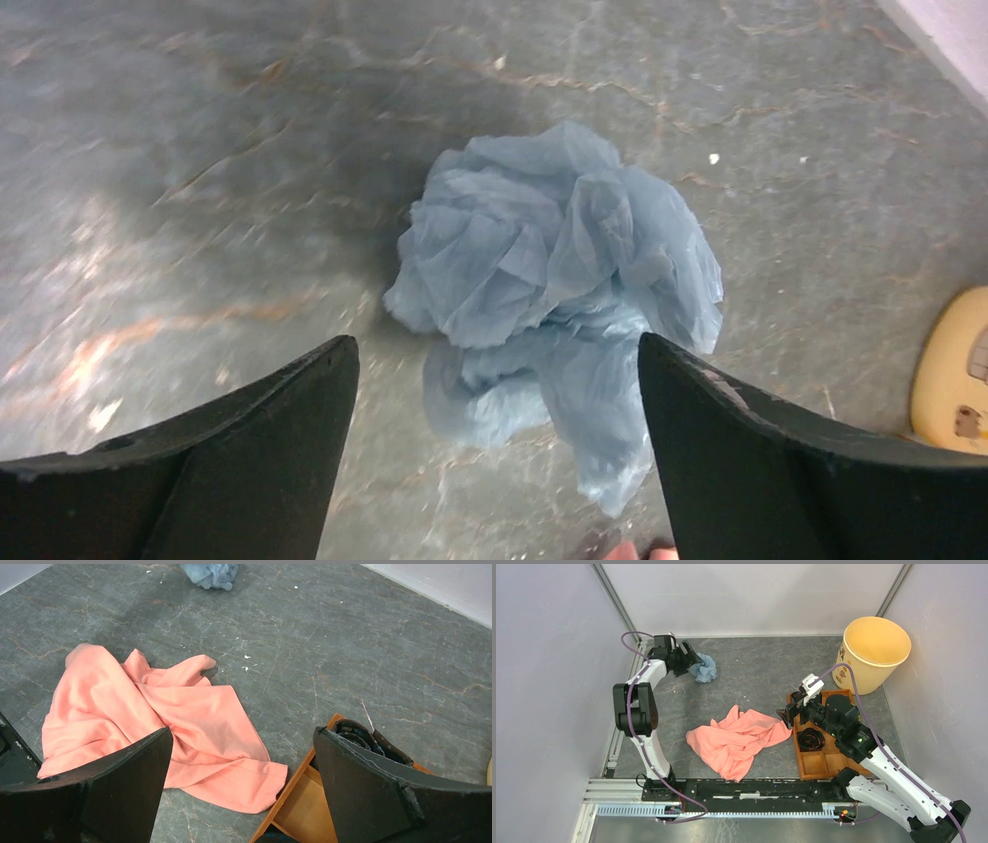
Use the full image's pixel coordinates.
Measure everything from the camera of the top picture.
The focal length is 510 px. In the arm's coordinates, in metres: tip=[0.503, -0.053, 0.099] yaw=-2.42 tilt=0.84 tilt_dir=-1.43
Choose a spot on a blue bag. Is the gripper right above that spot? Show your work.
Blue bag: at (547, 269)
Spot straight below the gripper: (451, 320)
Gap right in the image: about 0.024 m
Gap up in the image: about 0.019 m
Image right, in the arm's axes = (cos(yaw), sin(yaw)) = (cos(-2.42), sin(-2.42)) = (-0.751, -0.661)
Image up, in the arm's axes = (-sin(yaw), cos(yaw)) = (0.661, -0.751)
Move = gap right * image right + gap up * image up = 0.024 * (-0.751, -0.661) + 0.019 * (0.661, -0.751) = (-0.005, -0.030) m
New position = tip + move = (0.503, -0.053) + (-0.005, -0.030) = (0.498, -0.083) m
Distance to move = sqrt((-0.005)^2 + (-0.030)^2) = 0.030 m
Lined up (within 0.02 m)? 0.030 >= 0.02, so no
